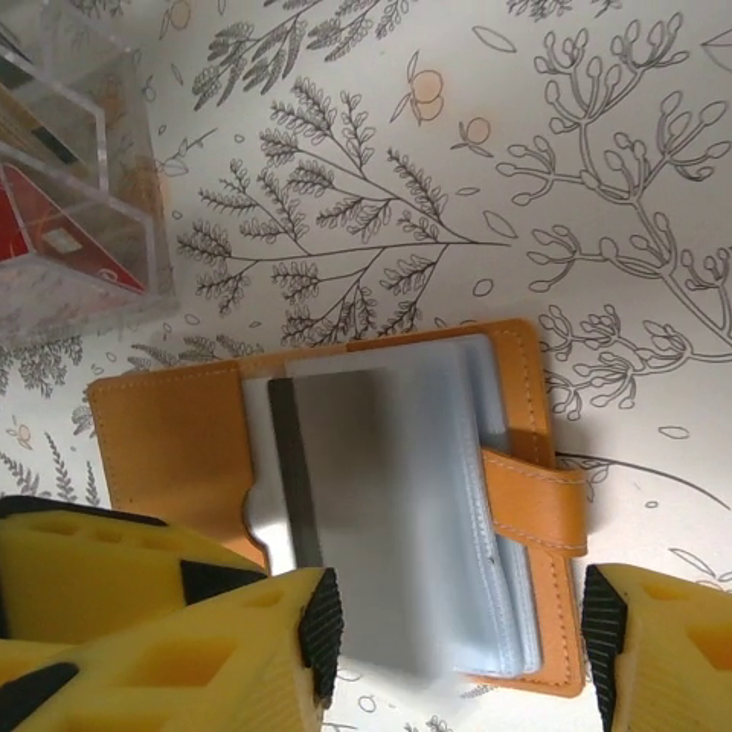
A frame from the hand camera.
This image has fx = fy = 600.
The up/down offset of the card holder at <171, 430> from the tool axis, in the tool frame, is 33 mm down.
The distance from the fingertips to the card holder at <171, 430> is 145 mm.
